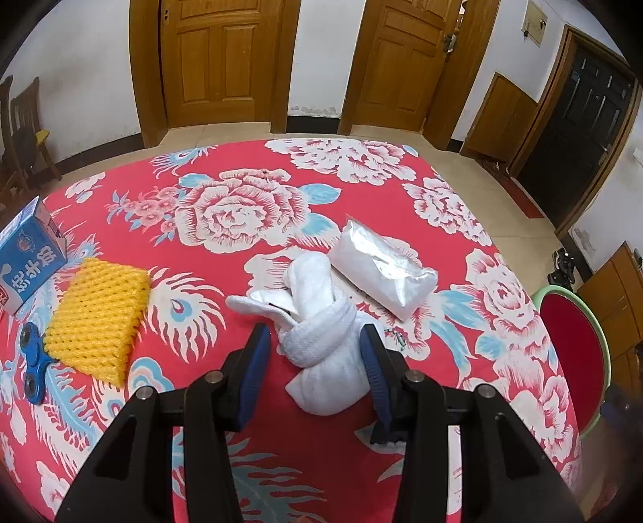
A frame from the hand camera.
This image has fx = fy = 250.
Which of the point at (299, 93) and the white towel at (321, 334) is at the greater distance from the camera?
the point at (299, 93)

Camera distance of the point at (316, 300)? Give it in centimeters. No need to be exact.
12 centimeters

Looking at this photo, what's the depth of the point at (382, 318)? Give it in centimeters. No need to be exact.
15 centimeters

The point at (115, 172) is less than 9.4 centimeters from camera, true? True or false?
false

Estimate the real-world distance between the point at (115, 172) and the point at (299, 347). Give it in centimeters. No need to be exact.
31 centimeters

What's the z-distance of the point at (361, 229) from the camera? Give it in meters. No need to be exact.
0.15 meters

